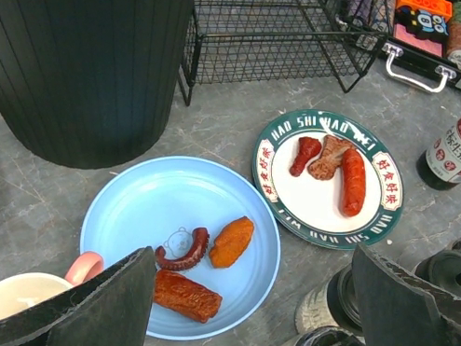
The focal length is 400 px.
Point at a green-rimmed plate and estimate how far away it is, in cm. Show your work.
Location: (304, 199)
Endpoints: (270, 122), (384, 235)
Size in the image = sqrt((384 - 270)**2 + (235 - 122)**2) = 161 px
Physical size ~ 19.8 cm
Depth = focal length * physical size / size in the image = 400 * 19.8 / 161 = 49.2 cm
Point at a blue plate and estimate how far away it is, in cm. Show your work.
Location: (178, 194)
Endpoints: (128, 169), (246, 318)
Size in the image = sqrt((246 - 128)**2 + (318 - 169)**2) = 190 px
Physical size ~ 19.7 cm
Depth = focal length * physical size / size in the image = 400 * 19.7 / 190 = 41.5 cm
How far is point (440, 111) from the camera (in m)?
0.65
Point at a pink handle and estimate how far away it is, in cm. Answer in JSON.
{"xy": [87, 265], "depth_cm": 31.3}
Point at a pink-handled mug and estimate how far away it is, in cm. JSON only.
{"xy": [27, 288], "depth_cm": 28.8}
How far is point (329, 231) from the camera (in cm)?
47.7
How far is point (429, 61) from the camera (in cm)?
64.1
